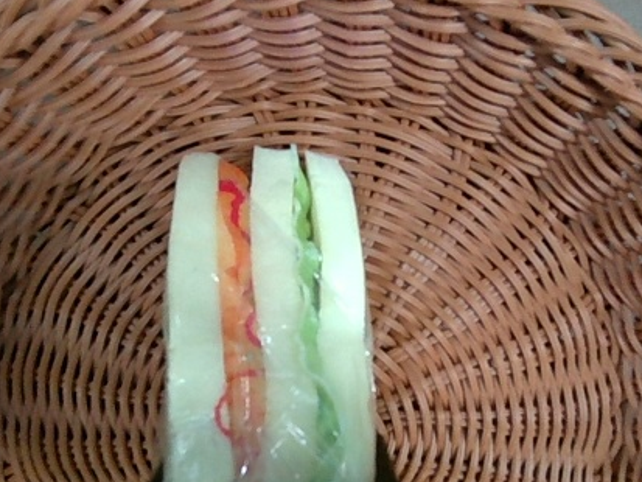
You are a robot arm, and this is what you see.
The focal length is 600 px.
Please compare pixel (56,27) and the sandwich @ (269,386) and say which is nearer to the camera.
[A] pixel (56,27) [B] the sandwich @ (269,386)
-> B
Is pixel (117,17) nearer to the point the photo was taken from than pixel (591,227)?
[A] No [B] Yes
-> B
Judging from the image, how far is the sandwich @ (269,386) from pixel (117,17)?
[A] 0.102 m [B] 0.029 m [C] 0.054 m
-> A
